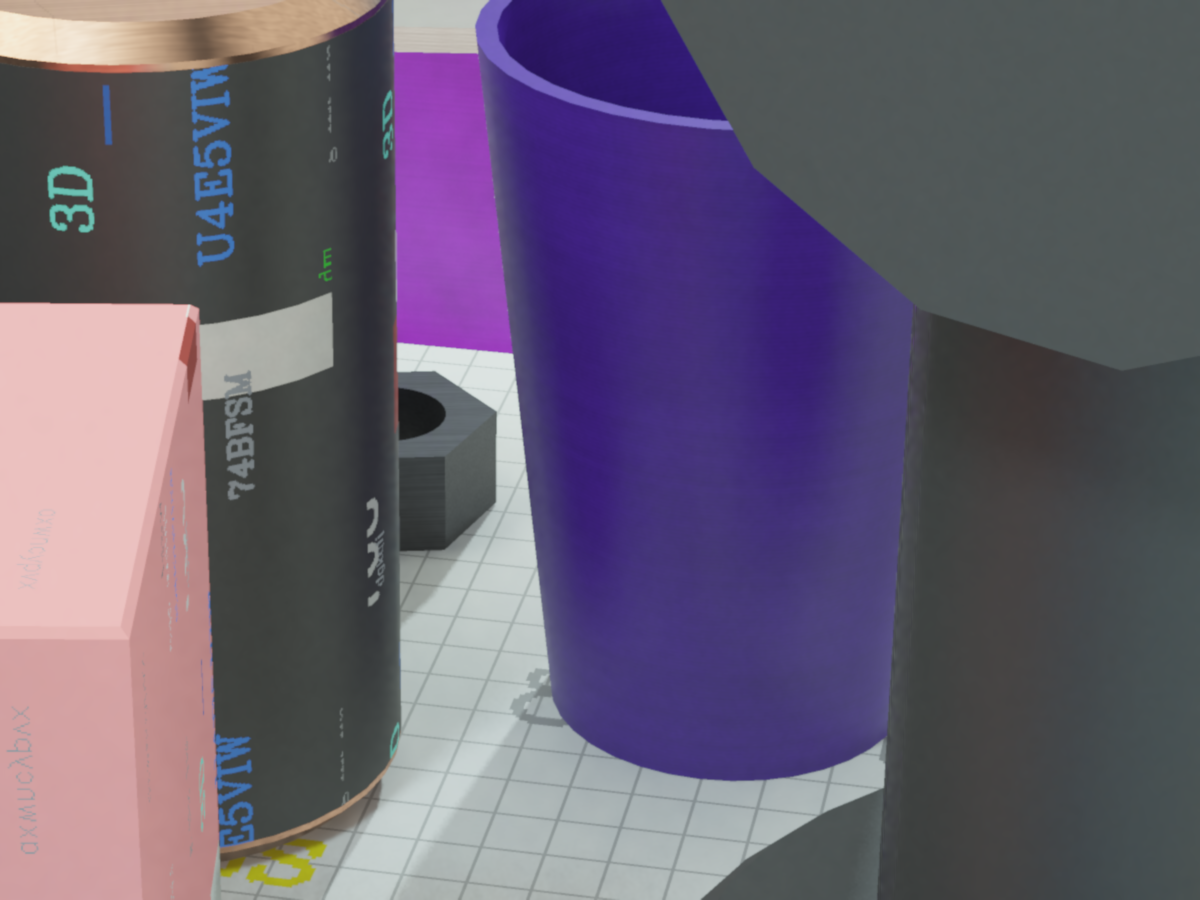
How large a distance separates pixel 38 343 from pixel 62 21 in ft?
0.295

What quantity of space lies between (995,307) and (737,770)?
0.655 ft

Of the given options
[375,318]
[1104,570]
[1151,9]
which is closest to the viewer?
[1151,9]

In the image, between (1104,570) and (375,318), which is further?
(375,318)

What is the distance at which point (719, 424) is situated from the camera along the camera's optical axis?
0.473 metres

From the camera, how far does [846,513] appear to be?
19.06 inches

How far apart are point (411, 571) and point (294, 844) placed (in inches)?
3.18

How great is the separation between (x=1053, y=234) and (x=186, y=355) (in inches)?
3.59

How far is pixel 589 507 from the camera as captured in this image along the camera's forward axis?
0.490 m

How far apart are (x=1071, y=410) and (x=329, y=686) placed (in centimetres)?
17.1

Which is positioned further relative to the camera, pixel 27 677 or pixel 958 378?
pixel 958 378

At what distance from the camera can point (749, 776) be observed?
1.656 feet

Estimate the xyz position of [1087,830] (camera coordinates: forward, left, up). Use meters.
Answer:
(0.349, -0.048, -0.038)

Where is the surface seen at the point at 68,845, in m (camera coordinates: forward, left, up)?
(0.307, 0.046, -0.035)

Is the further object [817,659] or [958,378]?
[817,659]

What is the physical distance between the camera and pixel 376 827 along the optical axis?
1.616 feet

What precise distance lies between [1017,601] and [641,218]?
129 millimetres

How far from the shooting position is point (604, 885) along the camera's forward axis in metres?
0.481

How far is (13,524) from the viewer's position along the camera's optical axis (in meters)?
0.315

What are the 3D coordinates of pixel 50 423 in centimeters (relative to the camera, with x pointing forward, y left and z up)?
(33.3, 5.2, 0.3)

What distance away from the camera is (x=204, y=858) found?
370mm

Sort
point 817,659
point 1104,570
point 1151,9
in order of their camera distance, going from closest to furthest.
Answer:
point 1151,9 → point 1104,570 → point 817,659

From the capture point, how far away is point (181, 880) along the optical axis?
0.346 m
